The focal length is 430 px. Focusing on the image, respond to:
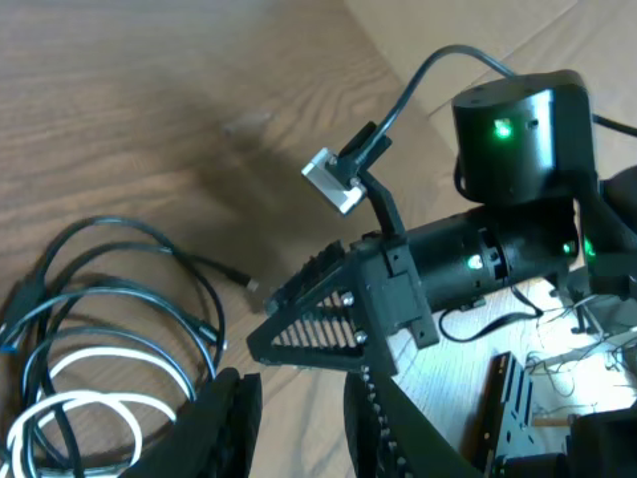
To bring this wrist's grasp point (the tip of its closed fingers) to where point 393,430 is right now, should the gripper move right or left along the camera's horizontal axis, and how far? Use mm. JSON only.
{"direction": "right", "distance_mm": 17}

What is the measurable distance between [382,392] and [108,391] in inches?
8.78

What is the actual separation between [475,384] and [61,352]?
1.516 feet

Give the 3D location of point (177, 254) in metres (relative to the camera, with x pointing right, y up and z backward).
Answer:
(-0.107, -0.012, -0.323)

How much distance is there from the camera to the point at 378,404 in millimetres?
82

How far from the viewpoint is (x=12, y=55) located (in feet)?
1.01

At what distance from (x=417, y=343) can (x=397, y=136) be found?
1.769 feet

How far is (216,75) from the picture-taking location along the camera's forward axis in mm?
463

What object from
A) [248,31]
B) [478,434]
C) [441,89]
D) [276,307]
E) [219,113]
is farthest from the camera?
[441,89]

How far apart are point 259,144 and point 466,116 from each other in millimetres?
262

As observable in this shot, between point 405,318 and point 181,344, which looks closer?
point 405,318

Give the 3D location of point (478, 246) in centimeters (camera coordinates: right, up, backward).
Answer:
(9.6, -0.4, -26.2)

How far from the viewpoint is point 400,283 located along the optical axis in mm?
235

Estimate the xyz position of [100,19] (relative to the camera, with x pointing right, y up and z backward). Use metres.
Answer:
(-0.198, 0.200, -0.382)

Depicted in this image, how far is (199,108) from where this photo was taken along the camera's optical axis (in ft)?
1.38

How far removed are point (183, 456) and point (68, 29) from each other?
40.4 centimetres

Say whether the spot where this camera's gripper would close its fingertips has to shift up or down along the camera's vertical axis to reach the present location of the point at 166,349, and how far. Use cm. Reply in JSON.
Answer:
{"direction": "down", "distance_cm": 4.1}

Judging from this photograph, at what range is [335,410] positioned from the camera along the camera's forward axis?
0.36 meters

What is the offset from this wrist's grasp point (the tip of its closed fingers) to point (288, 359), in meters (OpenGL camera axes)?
(-0.012, -0.031, -0.137)

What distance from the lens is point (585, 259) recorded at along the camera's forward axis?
24.8cm

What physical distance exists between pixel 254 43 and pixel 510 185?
0.42m

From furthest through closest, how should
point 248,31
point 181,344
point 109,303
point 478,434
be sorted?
point 248,31 → point 478,434 → point 181,344 → point 109,303

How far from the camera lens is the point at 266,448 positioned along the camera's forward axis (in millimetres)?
303

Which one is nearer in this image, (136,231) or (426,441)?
(426,441)

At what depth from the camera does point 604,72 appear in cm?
71.0

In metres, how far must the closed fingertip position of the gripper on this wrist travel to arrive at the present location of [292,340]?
0.14

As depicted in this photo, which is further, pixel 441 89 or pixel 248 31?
pixel 441 89
